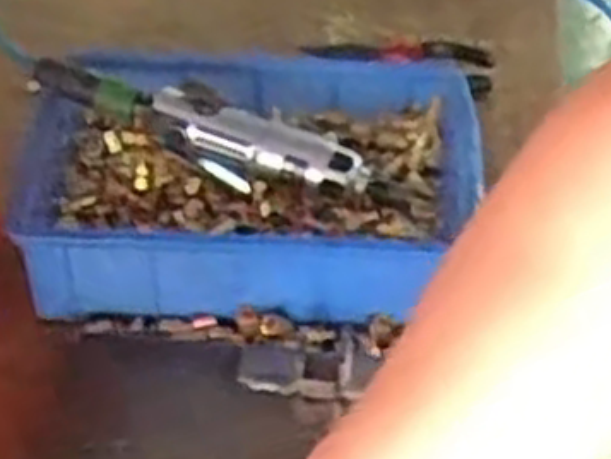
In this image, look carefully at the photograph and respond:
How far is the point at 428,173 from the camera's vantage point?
0.879 m

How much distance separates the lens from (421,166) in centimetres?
88.2

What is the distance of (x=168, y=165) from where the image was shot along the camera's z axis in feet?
2.939

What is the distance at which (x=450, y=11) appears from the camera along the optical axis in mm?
1121

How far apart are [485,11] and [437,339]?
73.0cm

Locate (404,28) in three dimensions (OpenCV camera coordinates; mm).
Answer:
(85, -171, 1104)

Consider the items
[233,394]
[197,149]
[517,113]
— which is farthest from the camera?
[517,113]

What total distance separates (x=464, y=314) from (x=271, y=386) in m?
0.363

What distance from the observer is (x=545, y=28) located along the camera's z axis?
43.15 inches

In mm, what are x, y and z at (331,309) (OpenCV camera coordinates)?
(16, 51, 807)

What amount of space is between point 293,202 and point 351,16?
0.313 metres

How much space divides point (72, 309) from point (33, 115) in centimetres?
15.9

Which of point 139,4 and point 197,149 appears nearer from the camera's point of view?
point 197,149

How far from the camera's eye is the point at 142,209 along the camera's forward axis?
2.877ft

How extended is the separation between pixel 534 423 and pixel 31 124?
0.578 metres

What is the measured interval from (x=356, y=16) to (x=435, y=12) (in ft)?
0.224

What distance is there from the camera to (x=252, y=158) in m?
0.843

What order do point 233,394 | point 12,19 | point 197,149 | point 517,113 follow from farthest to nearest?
point 12,19, point 517,113, point 197,149, point 233,394

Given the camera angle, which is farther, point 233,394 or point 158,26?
point 158,26

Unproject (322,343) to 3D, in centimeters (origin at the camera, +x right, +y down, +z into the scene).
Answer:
(1.1, 7.3, 80.3)

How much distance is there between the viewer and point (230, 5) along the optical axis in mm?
1241

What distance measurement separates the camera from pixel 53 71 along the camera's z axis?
88.5cm

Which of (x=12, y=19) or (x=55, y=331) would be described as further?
(x=12, y=19)
